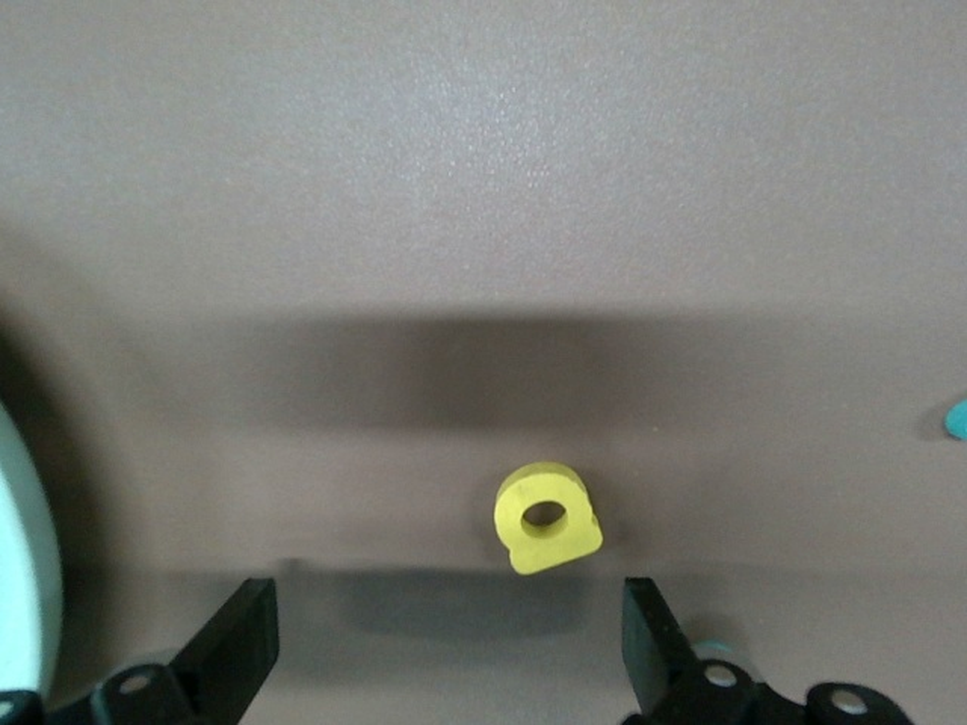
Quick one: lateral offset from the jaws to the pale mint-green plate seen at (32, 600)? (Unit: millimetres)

Measured sideways from the fingers, the position of the pale mint-green plate seen at (32, 600) is 91mm left.

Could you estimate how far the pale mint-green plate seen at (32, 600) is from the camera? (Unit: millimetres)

The estimated depth of the pale mint-green plate seen at (32, 600) from the camera is 129mm.

